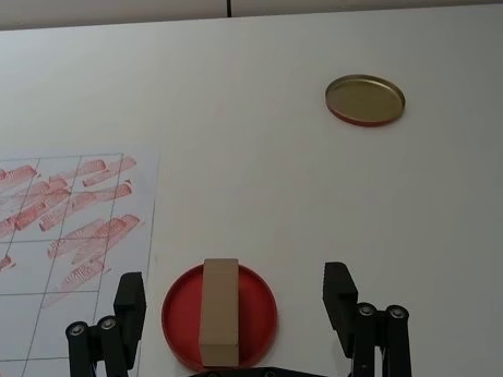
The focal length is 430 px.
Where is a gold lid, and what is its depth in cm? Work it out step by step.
Pixel: (362, 99)
Endpoints: (326, 100), (404, 100)
Apparent span = 404 − 326 = 78 px
True span ≈ 6.4 cm
Distance = focal length × true span ÷ apparent span = 430 × 6.4 ÷ 78 = 35.3 cm
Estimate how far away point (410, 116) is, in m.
0.349
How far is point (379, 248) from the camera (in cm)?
27.0
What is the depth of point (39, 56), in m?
0.421
